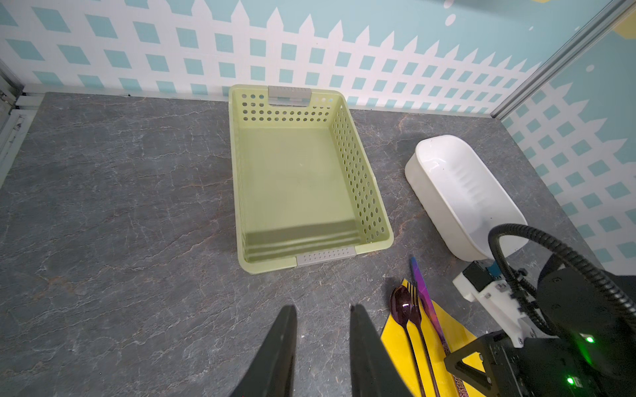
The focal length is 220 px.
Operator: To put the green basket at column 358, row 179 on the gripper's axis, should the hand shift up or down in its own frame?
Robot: down
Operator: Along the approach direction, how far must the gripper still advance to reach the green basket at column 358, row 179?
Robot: 29.8 cm
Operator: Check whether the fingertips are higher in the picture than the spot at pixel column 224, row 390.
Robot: yes
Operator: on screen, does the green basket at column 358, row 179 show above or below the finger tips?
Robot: above
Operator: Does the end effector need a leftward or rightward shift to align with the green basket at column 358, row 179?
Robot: right
